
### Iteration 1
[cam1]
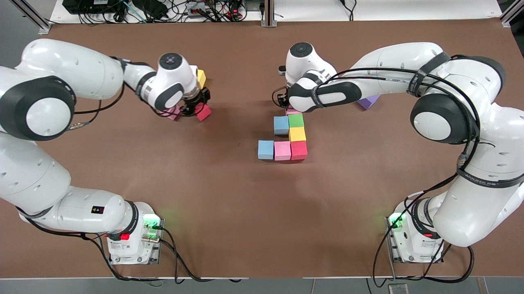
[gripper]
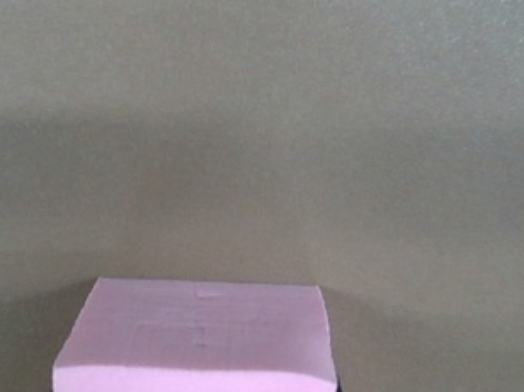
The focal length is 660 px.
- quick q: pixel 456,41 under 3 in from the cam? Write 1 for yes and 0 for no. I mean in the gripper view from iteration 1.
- 0

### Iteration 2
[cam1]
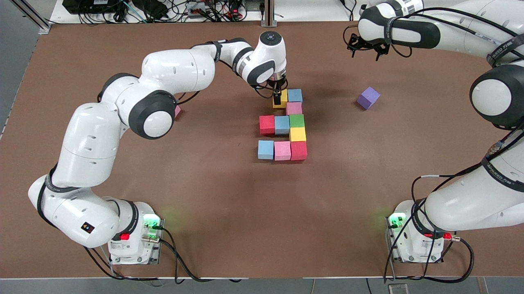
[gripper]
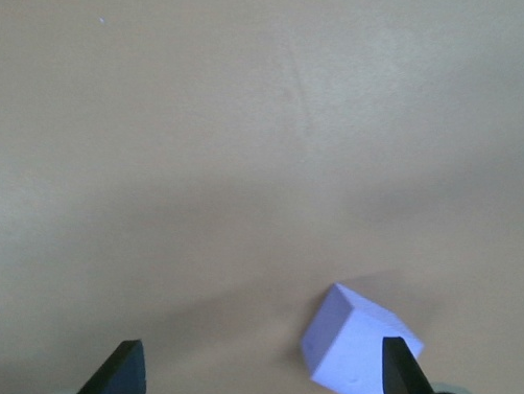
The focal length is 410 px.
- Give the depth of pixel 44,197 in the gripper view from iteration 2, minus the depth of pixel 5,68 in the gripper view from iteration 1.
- 5.5 in
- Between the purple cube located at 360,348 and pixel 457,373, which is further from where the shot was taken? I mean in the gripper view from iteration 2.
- pixel 457,373
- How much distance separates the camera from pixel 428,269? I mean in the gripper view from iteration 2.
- 13.2 in
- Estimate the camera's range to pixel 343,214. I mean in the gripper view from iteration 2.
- 12.8 in
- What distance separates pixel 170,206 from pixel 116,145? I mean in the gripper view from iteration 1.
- 0.9 in
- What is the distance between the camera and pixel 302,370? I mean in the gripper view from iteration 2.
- 13.4 in
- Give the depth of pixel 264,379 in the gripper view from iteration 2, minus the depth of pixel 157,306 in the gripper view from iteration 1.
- 7.0 in
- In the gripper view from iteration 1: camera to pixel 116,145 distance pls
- 7.0 in
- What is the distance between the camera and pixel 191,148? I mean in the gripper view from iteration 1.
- 7.1 in
